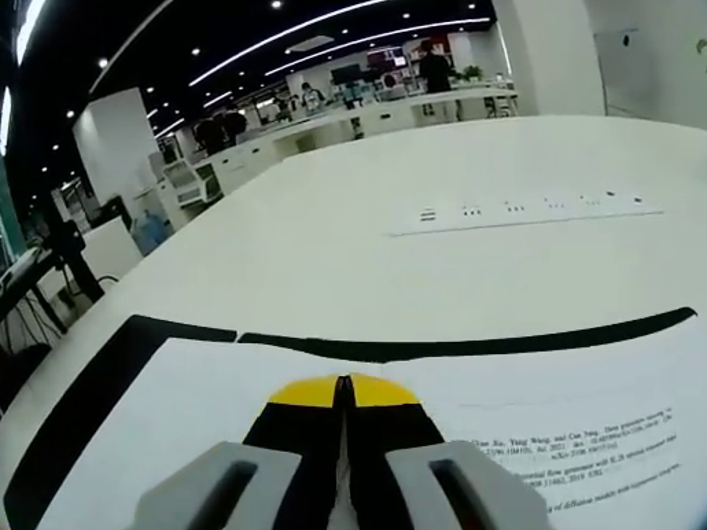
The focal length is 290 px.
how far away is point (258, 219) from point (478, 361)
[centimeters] 37 cm
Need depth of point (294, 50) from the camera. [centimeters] 461 cm
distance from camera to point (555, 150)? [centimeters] 35 cm
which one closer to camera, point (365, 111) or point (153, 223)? point (365, 111)
